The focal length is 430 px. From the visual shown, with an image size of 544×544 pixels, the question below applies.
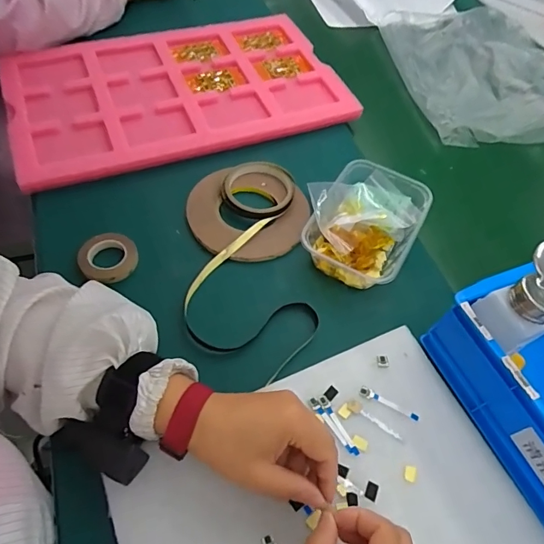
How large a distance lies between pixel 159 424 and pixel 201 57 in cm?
61.6

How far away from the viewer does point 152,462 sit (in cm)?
37.5

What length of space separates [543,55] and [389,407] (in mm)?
683

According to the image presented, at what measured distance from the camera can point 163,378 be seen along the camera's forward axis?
0.354 meters

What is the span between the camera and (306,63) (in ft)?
2.368

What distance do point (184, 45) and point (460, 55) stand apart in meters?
0.490

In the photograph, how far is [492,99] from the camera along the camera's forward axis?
2.506 feet

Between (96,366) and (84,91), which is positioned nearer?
(96,366)

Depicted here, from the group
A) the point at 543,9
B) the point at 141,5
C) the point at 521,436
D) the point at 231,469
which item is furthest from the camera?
the point at 543,9

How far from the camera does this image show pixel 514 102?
2.483ft

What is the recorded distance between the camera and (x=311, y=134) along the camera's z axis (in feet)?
2.184

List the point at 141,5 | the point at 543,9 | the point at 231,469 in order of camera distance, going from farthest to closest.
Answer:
the point at 543,9
the point at 141,5
the point at 231,469

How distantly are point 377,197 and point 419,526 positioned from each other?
0.359 m

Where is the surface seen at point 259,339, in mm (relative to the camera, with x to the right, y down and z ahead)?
(-13, 71, 460)

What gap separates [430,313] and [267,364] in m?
0.185

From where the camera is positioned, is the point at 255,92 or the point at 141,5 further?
the point at 141,5

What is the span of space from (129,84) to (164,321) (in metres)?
0.425

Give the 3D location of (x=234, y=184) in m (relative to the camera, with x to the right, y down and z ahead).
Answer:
(-0.050, -0.115, 0.574)

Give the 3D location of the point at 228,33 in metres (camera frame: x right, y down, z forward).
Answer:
(-0.078, -0.423, 0.769)

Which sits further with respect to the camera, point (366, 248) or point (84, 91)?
point (84, 91)

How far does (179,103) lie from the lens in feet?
2.132

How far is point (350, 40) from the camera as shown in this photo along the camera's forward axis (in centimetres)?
87.2

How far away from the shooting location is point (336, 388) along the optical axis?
43.0 cm
